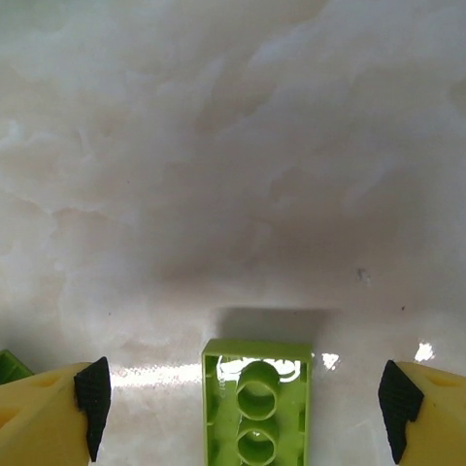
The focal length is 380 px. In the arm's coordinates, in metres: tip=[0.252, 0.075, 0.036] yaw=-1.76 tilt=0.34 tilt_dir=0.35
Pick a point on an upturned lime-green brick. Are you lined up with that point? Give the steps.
Upturned lime-green brick: at (257, 408)
Going straight down, the gripper lands at: (255, 345)
Error right in the picture ≈ 0.001 m
Error up in the picture ≈ -0.020 m
Picture right, in the arm's axes = (cos(yaw), sin(yaw)) = (cos(-1.76), sin(-1.76)) = (-0.188, -0.982)
Picture up, in the arm's axes = (-sin(yaw), cos(yaw)) = (0.982, -0.188)
Move = error right × picture right + error up × picture up = 0.001 × (-0.188, -0.982) + (-0.020) × (0.982, -0.188) = (-0.020, 0.003) m
Goal = tip + move = (0.252, 0.075) + (-0.020, 0.003) = (0.232, 0.078) m
Distance to move = √((-0.020)² + 0.003²) = 0.02022 m
Lined up (within 0.02 m)? 0.02022 ≥ 0.02, so no
